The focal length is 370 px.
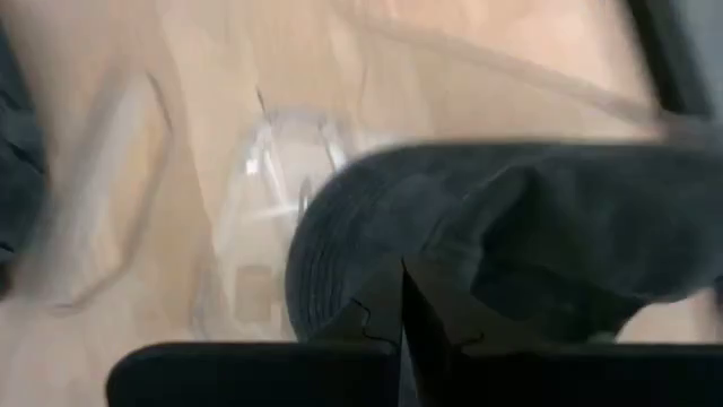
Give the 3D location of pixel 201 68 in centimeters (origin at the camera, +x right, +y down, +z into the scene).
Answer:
(-9.5, -8.2, 21.5)

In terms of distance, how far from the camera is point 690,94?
23.5 cm

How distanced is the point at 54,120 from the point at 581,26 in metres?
0.334

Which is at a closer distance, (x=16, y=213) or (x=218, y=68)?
(x=16, y=213)

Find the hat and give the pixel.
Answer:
[452, 266]

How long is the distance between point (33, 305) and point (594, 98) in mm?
353

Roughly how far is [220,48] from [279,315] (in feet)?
0.529

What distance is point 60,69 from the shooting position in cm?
20.5

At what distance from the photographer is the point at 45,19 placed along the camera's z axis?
0.681 ft

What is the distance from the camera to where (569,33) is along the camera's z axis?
0.248 metres

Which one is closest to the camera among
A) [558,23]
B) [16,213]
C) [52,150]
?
[16,213]

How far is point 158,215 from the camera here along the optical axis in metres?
0.201

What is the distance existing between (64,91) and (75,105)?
1.0 cm

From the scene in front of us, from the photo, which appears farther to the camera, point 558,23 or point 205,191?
point 558,23

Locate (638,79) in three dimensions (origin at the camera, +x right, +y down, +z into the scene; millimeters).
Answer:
(190, -88, 250)

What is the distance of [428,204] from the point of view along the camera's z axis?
0.608 ft

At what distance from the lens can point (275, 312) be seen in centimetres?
20.2

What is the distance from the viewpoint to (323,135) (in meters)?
0.219
